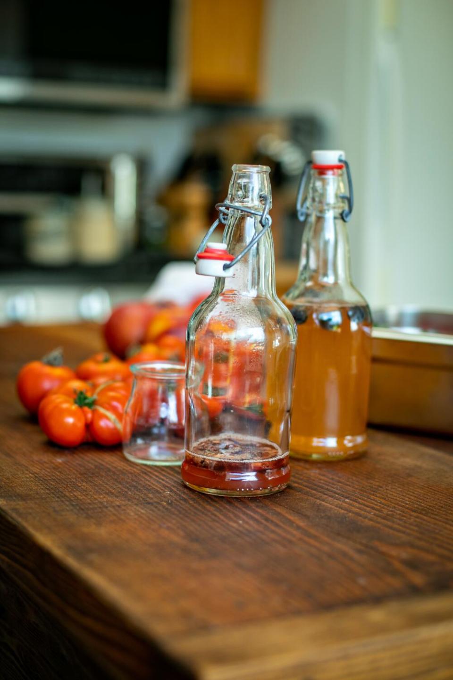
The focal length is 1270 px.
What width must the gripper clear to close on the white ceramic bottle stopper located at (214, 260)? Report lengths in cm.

That'd be about 2.7 cm.

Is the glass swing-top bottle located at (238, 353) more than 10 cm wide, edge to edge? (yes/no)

No.

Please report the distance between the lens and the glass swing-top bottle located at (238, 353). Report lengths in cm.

91.6 cm, roughly.

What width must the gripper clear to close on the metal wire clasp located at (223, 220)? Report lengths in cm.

Looks like 3.7 cm.

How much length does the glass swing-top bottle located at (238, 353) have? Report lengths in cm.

Around 23.8 cm, longest side.

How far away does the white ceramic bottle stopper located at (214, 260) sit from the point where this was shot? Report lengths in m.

I'd estimate 0.888 m.

